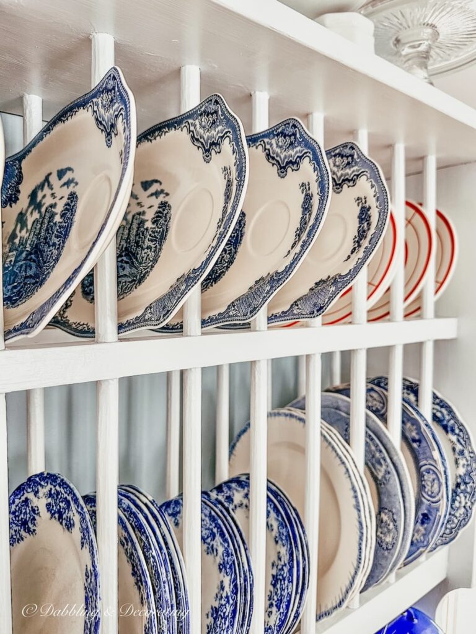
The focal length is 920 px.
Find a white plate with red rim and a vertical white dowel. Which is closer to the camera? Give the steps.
White plate with red rim: pixel (413, 260), depth ≈ 118.1 cm
Vertical white dowel: pixel (358, 361), depth ≈ 103.0 cm
Depths: 103.0 < 118.1
Answer: vertical white dowel
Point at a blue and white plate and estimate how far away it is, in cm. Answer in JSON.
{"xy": [172, 218], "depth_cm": 82.5}
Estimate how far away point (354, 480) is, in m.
1.01
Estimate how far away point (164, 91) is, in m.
0.88
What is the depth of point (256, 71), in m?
0.85
